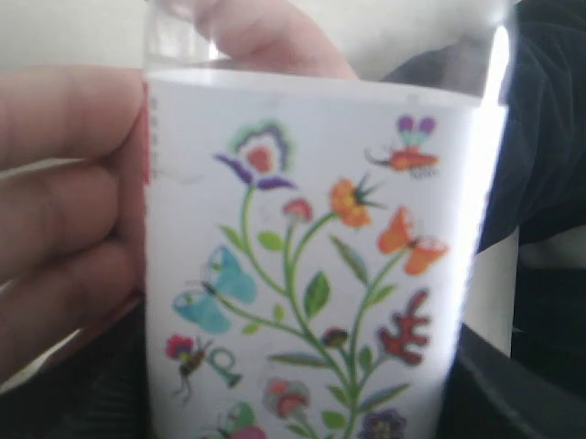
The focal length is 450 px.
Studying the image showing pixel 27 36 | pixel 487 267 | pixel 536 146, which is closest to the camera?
pixel 27 36

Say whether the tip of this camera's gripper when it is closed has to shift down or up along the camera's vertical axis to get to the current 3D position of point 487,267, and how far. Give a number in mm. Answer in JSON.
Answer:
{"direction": "down", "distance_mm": 45}

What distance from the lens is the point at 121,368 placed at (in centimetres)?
7.8

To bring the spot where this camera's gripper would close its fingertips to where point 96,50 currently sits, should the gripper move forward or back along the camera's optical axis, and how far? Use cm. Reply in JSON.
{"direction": "forward", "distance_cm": 5.7}

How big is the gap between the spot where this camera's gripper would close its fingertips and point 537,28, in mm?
308

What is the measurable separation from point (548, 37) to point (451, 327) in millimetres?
311

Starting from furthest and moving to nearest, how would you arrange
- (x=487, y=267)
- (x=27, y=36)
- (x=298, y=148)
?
(x=487, y=267) > (x=27, y=36) > (x=298, y=148)

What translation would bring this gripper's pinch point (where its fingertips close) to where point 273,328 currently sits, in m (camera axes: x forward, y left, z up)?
(-0.048, 0.005, 0.011)

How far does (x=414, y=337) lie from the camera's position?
0.247ft

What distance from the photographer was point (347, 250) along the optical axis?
0.070m

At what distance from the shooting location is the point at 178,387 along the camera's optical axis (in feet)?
0.258

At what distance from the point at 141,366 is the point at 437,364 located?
55 mm

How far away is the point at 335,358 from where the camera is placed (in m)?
0.074

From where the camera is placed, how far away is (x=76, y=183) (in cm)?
10.4

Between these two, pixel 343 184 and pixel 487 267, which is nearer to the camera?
pixel 343 184

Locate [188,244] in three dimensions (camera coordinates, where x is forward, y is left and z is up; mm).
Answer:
(72, 16, -7)

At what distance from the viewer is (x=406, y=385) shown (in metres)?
0.077

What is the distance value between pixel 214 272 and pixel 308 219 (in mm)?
17

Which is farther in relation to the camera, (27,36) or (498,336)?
(498,336)

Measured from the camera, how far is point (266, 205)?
0.068 m

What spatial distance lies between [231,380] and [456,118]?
0.055 meters

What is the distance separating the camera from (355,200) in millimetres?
68

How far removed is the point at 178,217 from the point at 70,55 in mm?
131

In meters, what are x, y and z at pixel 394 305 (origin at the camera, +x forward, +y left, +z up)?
(0.073, -0.017, -0.017)

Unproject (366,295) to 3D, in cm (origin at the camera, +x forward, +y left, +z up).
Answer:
(7.2, -1.2, -1.5)

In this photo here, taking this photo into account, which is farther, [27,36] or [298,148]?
[27,36]
